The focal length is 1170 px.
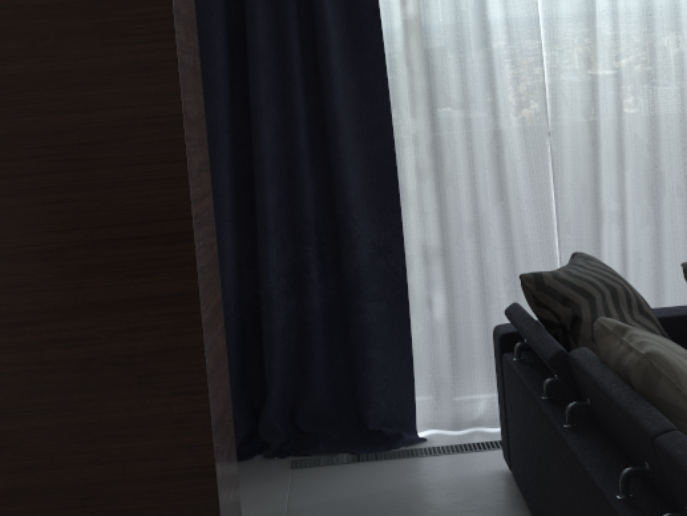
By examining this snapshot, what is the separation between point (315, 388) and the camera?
4.50 meters

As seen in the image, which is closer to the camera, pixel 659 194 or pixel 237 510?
pixel 237 510

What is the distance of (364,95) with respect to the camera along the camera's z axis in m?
4.39

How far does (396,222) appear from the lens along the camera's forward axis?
14.6ft

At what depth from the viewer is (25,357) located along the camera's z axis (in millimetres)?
2825

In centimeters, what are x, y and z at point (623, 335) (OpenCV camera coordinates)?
(67, 18, 280)

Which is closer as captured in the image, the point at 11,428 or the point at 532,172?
the point at 11,428

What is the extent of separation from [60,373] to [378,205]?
186 centimetres

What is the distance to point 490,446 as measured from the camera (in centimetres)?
438

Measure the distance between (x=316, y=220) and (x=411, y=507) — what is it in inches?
46.6

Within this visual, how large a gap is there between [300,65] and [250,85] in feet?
0.67

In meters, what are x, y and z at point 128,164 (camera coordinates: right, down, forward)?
(-0.51, -0.22, 2.77)

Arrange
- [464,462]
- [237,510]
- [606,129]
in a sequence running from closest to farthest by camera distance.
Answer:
[237,510], [464,462], [606,129]

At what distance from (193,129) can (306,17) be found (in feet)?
5.24

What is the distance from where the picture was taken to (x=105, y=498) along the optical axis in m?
2.86

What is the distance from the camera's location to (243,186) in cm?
447

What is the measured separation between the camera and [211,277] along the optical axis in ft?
10.1

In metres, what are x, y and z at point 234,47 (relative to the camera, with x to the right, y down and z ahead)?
(-0.41, -0.80, 4.41)

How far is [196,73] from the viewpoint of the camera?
308 centimetres

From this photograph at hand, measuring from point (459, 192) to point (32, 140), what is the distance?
212 centimetres

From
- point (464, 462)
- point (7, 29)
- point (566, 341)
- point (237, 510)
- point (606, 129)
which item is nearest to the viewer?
point (7, 29)

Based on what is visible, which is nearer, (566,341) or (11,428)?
(11,428)

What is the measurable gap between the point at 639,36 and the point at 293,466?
6.80ft
